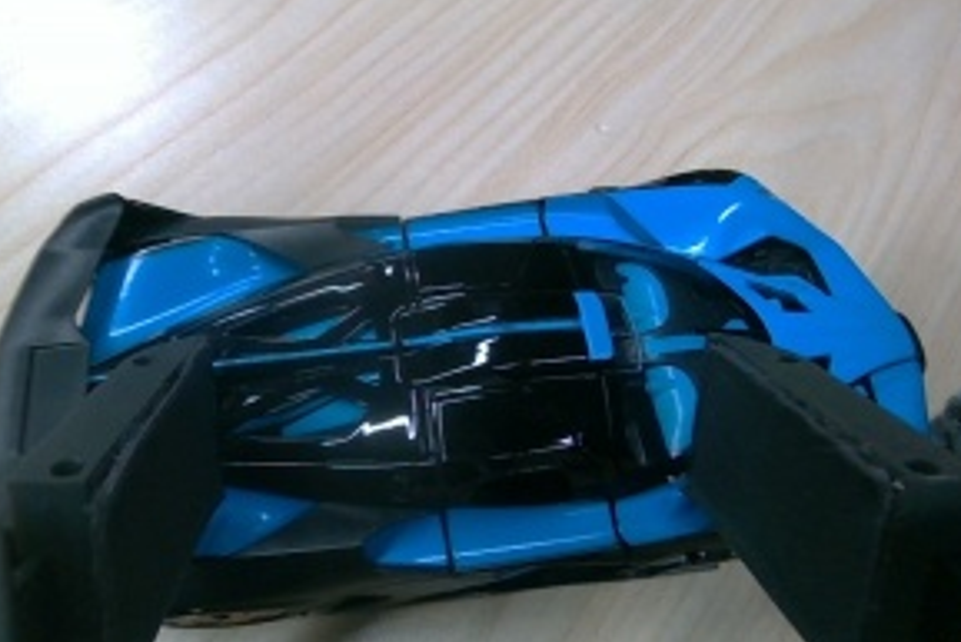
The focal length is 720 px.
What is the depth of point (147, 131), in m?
0.17
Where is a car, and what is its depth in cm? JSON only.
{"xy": [457, 354], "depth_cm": 11.0}
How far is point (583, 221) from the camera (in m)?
0.13
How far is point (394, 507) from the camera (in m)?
0.11
